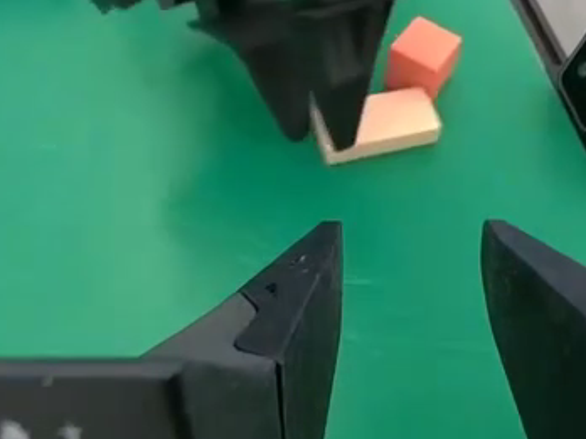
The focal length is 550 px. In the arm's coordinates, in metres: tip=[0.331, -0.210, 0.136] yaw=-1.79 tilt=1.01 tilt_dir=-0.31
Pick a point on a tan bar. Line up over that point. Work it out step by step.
Tan bar: at (396, 123)
Where the gripper would land: (343, 407)
Error right in the image: about 0.022 m
Error up in the image: about 0.130 m
Image right, in the arm's axes = (cos(yaw), sin(yaw)) = (cos(-1.79), sin(-1.79)) = (-0.217, -0.976)
Image up, in the arm's axes = (-sin(yaw), cos(yaw)) = (0.976, -0.217)
Move = error right * image right + error up * image up = 0.022 * (-0.217, -0.976) + 0.130 * (0.976, -0.217) = (0.122, -0.050) m
Target = tip + move = (0.331, -0.210) + (0.122, -0.050) = (0.453, -0.260) m
Length of the move = sqrt(0.122^2 + (-0.050)^2) = 0.132 m
Lined up already (within 0.02 m)? 0.132 >= 0.02, so no
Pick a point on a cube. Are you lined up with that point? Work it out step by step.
Cube: at (423, 54)
Where the gripper would land: (343, 407)
Error right in the image: about 0.034 m
Error up in the image: about 0.163 m
Image right, in the arm's axes = (cos(yaw), sin(yaw)) = (cos(-1.79), sin(-1.79)) = (-0.217, -0.976)
Image up, in the arm's axes = (-sin(yaw), cos(yaw)) = (0.976, -0.217)
Move = error right * image right + error up * image up = 0.034 * (-0.217, -0.976) + 0.163 * (0.976, -0.217) = (0.152, -0.069) m
Target = tip + move = (0.331, -0.210) + (0.152, -0.069) = (0.483, -0.279) m
Length of the move = sqrt(0.152^2 + (-0.069)^2) = 0.167 m
Lined up (within 0.02 m)? 0.167 >= 0.02, so no
